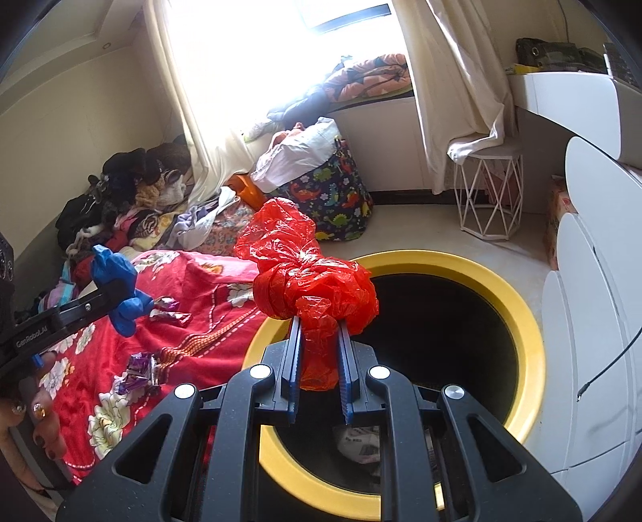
### What is the depth value of the spot at (302, 179), in millimeters?
1087 mm

### From the spot at (307, 187), how far is the spot at (302, 179), in millimeters?
48 mm

### Which has the lower depth value, the spot at (338, 447) or the spot at (339, 97)?
the spot at (338, 447)

### Given the spot at (452, 87) and the spot at (293, 89), return the one closer to the camera.
the spot at (452, 87)

### Please report the distance between the lens and the spot at (307, 187). Answer in millimeters.
1111 mm

### Where along the depth axis is the spot at (405, 168), counting from the camera, in millimeters?
1259 mm

### Estimate the true distance between the spot at (338, 447) and the spot at (293, 89). Answer in millimeters.
1756 mm

